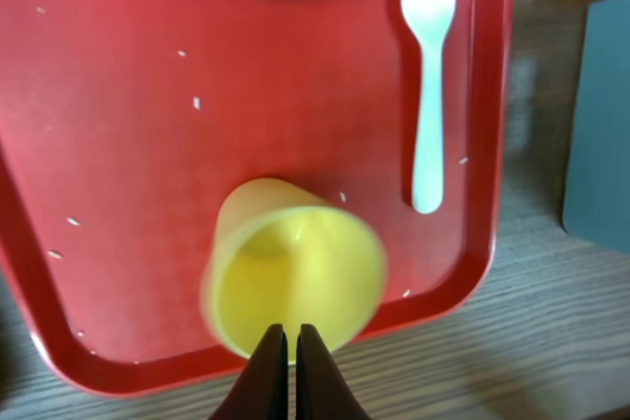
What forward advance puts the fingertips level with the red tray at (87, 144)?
5.1 inches from the fingertips.
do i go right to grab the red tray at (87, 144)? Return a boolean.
False
